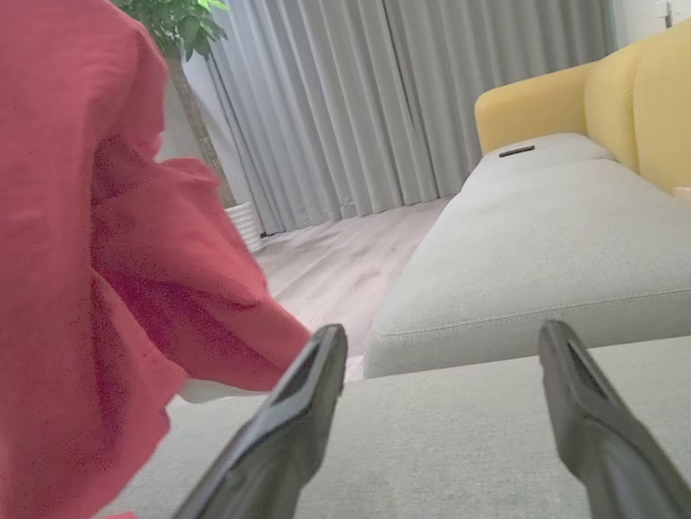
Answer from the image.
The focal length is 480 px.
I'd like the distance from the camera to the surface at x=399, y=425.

around 36 cm

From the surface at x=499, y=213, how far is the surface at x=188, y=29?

around 298 cm

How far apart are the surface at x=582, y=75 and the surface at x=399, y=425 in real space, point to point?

around 268 cm

